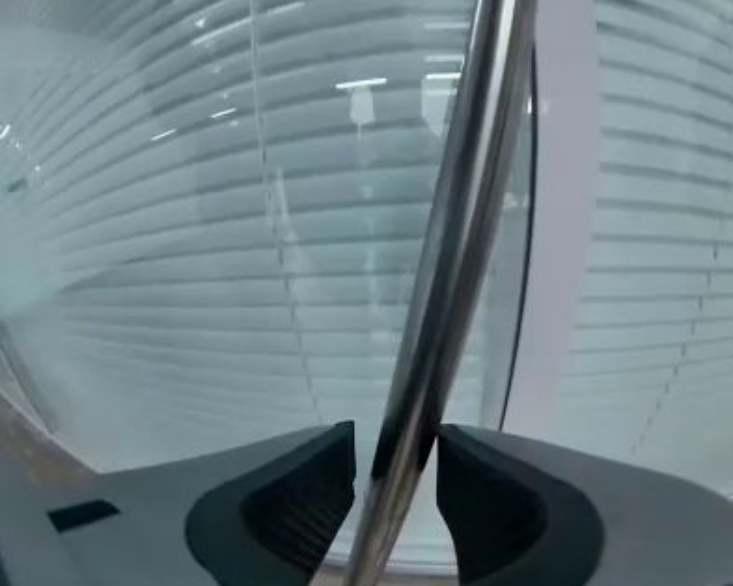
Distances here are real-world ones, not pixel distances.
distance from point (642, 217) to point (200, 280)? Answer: ~313 mm
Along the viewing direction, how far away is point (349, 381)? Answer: ~219 mm
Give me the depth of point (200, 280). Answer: ~203 mm
